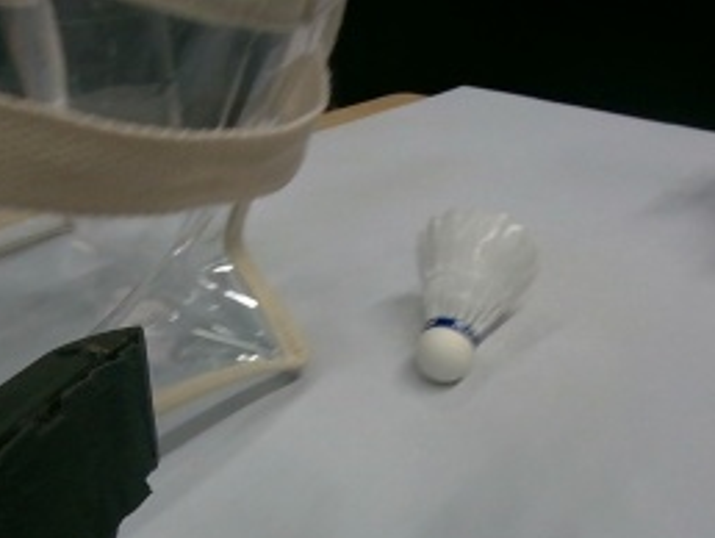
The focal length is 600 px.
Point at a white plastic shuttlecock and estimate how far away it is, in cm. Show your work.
Position in the image: (478, 250)
Edges: (475, 349), (479, 213)
Span in the image = sqrt((479 - 475)^2 + (349 - 213)^2) = 136 px
Physical span ≈ 6.6 cm
Depth = focal length * physical span / span in the image = 600 * 6.6 / 136 = 29.1 cm
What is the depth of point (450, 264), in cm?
28.2
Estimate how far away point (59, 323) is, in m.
0.303
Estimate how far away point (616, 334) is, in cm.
30.5
